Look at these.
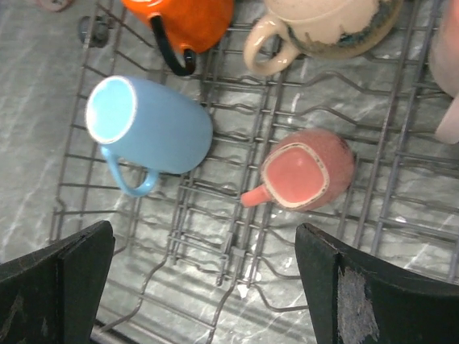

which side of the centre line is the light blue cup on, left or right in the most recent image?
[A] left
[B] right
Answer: [A]
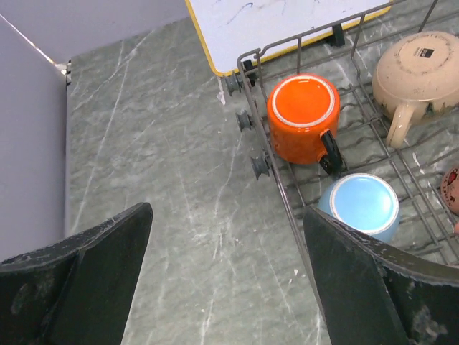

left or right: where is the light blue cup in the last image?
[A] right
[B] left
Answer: [A]
